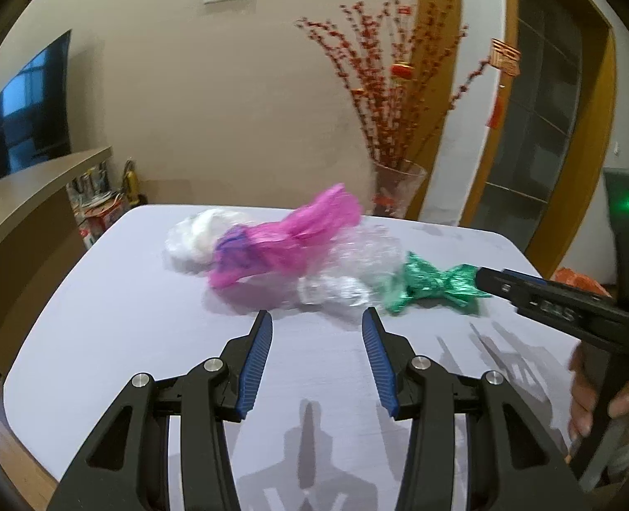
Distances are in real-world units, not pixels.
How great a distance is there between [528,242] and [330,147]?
1641 mm

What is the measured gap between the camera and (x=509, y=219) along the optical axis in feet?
4.17

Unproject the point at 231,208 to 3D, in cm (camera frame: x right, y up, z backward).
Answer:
(-12.2, 6.8, -35.5)

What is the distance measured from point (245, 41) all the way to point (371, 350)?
870mm

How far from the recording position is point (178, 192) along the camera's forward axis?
2.867 feet

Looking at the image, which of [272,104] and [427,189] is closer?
[272,104]

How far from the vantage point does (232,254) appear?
0.19 m

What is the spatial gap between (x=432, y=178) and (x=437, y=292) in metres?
0.74

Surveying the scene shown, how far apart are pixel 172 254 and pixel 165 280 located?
0.092ft

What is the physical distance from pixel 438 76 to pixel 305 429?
0.92 meters

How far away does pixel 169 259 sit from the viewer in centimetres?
25.7

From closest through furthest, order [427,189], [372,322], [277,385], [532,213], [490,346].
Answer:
[372,322] < [277,385] < [490,346] < [427,189] < [532,213]

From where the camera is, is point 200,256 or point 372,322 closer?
point 372,322

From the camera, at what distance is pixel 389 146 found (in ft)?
1.56

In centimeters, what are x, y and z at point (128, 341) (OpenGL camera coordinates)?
(-16.0, -7.4, -16.6)

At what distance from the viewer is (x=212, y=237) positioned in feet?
0.77

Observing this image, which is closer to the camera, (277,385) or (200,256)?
(277,385)

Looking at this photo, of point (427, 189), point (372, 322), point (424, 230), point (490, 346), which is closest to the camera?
point (372, 322)

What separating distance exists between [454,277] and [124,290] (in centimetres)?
35.2

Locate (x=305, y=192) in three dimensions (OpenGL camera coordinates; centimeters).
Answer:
(-3.4, 22.5, -89.1)

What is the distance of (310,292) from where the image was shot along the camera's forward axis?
215 mm

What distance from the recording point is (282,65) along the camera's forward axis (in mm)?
618

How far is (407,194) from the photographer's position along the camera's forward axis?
53.0cm
